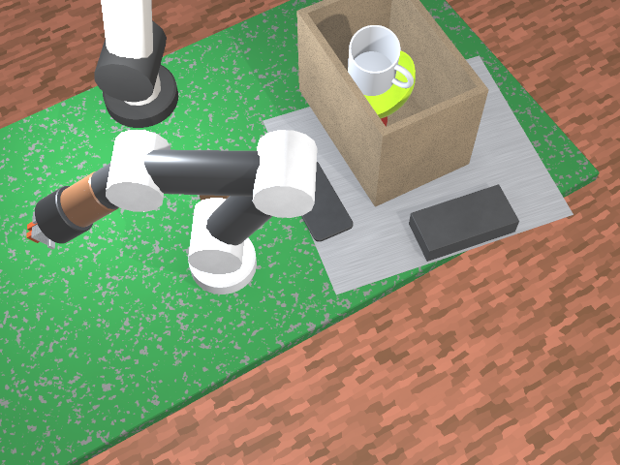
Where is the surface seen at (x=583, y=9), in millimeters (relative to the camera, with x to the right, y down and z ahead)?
(844, -689, 2762)

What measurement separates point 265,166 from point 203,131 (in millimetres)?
472

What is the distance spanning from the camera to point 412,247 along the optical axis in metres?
1.57

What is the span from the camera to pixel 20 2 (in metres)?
2.79

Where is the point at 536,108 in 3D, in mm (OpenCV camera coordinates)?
(435, -237, 1720)

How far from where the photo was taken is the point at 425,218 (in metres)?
1.56

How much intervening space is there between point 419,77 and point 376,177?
248mm

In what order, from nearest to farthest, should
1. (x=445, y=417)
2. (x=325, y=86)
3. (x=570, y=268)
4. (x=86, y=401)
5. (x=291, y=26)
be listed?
(x=86, y=401)
(x=325, y=86)
(x=291, y=26)
(x=445, y=417)
(x=570, y=268)

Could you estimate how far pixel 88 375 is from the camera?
1.46 metres

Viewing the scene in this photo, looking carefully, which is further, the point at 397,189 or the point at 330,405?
the point at 330,405

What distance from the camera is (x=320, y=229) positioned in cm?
158.4

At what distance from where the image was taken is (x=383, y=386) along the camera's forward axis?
85.63 inches

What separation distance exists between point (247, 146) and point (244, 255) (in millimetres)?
251

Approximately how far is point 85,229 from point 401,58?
0.63 metres

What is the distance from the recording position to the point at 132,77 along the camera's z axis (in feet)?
5.20

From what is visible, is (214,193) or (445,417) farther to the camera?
(445,417)

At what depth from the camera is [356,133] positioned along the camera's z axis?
1.54 meters
